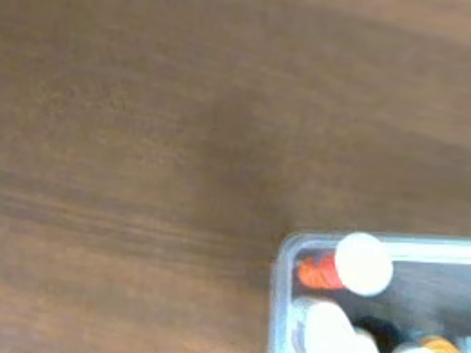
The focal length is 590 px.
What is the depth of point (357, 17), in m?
0.59
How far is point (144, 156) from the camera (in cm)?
51.9
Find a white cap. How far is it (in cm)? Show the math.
Position in the image: (363, 261)
Endpoints: (364, 234), (364, 295)
Span in the image = 295 − 234 = 61 px
Physical span ≈ 3.8 cm
Distance = focal length × physical span ÷ span in the image = 590 × 3.8 ÷ 61 = 36.8 cm
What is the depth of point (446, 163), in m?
0.56
